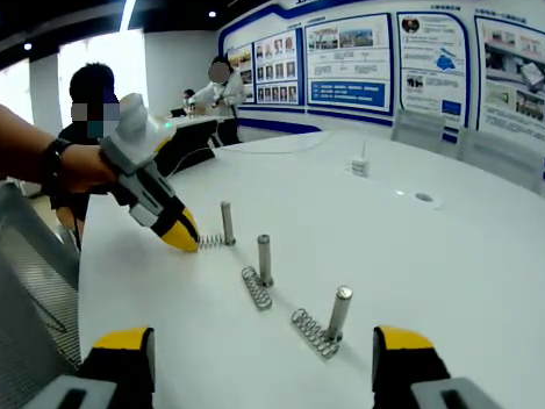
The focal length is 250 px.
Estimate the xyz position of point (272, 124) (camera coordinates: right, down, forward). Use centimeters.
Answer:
(0.5, -116.6, 345.9)

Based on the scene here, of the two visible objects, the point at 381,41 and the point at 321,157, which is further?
the point at 381,41

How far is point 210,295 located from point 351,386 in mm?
161

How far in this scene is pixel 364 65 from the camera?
201.4cm

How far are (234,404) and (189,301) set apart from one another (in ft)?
0.392

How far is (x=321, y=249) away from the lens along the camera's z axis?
11.94 inches

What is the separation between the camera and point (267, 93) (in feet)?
10.902

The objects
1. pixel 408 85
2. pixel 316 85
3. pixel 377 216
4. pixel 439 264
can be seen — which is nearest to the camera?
pixel 439 264

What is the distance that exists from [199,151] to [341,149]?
0.473 metres

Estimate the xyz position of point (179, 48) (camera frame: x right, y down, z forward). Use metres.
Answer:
(-1.649, -2.867, 3.560)

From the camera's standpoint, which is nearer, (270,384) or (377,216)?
(270,384)

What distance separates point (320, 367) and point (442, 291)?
168 millimetres

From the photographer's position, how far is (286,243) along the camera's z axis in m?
0.317

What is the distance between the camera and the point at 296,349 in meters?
0.176

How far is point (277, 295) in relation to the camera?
0.233 meters

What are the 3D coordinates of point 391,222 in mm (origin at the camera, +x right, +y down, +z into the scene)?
(189, 27, 359)

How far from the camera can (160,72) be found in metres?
3.518

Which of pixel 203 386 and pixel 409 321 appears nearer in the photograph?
pixel 203 386

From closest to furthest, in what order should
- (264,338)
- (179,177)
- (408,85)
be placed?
(264,338) → (179,177) → (408,85)

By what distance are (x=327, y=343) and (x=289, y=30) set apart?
3.348 m

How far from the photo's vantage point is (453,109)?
147.8 cm

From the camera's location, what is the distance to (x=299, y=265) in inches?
10.85

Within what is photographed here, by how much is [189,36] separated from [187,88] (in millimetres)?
1073
